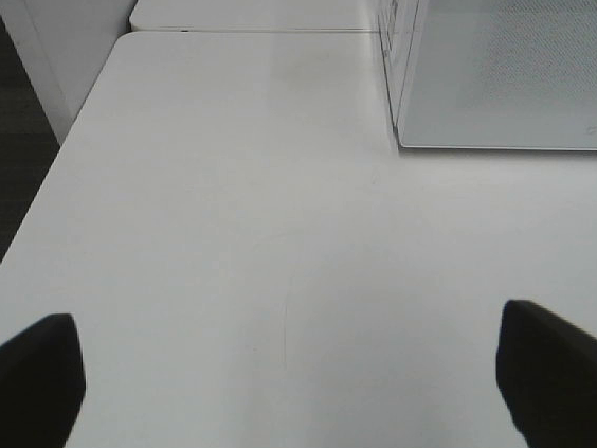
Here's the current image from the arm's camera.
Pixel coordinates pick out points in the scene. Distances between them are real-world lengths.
The point at (426, 88) and the point at (424, 237) sit about 13.5 centimeters from each other.
Between the point at (495, 214) and the point at (308, 441), the lens is nearest to the point at (308, 441).
Going straight from the point at (308, 441) to the point at (86, 290) covers 21.2 centimeters.
The estimated depth of the point at (471, 39) from the camera is 43.5 centimeters.
